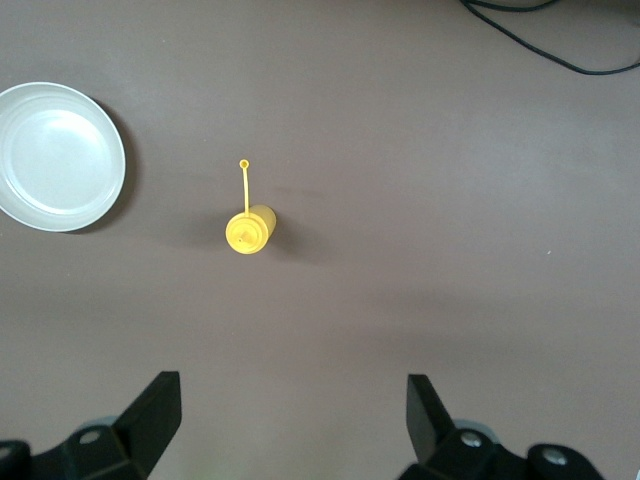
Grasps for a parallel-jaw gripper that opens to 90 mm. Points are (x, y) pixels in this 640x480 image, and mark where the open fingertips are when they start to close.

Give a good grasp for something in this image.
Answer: [[229, 210], [269, 251]]

